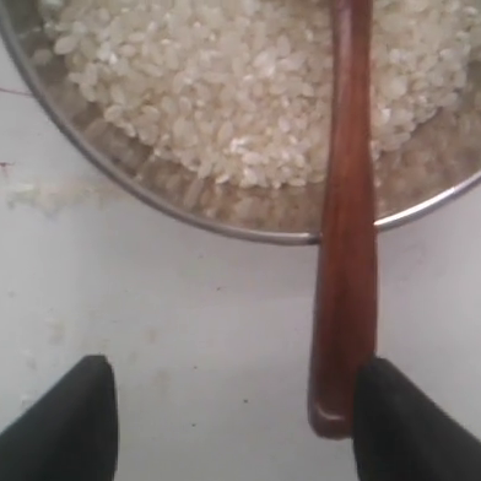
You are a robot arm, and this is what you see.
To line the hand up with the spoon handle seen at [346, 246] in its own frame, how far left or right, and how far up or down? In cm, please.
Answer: Shift 3 cm right and 3 cm up.
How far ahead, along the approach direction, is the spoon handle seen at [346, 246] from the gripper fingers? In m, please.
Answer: Something like 0.03 m.
